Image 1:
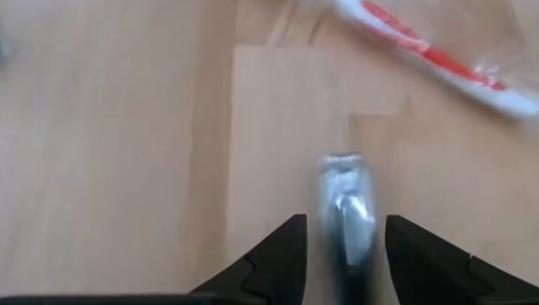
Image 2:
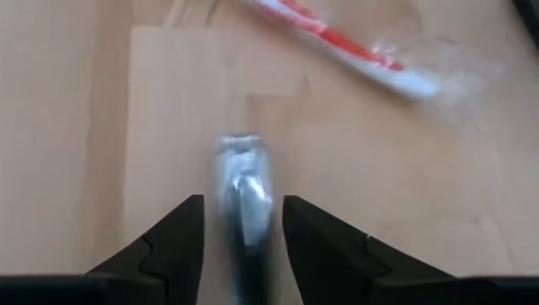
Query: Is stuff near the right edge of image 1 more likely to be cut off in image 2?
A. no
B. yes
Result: A. no
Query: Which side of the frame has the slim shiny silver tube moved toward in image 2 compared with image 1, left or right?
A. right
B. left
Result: B. left
